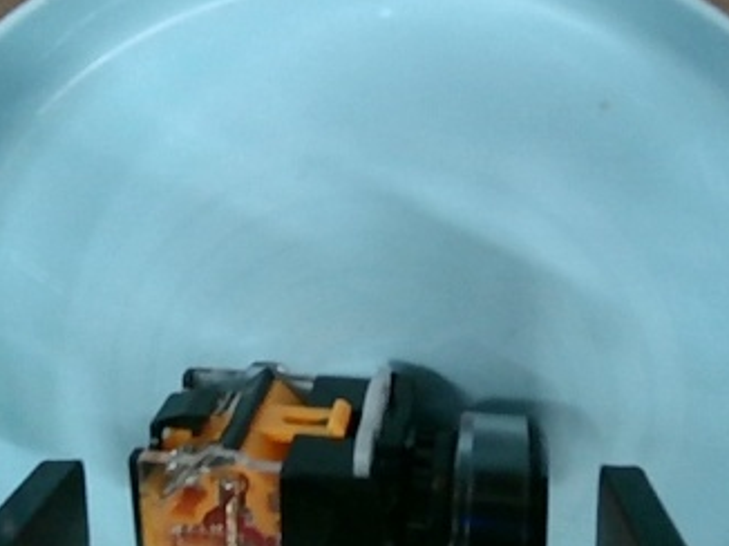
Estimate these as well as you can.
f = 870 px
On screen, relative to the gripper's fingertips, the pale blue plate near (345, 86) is higher.
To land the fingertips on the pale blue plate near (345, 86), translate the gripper 0.2 cm right, 8.0 cm up and 1.5 cm back.
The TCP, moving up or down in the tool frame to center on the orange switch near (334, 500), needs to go 1.6 cm up.
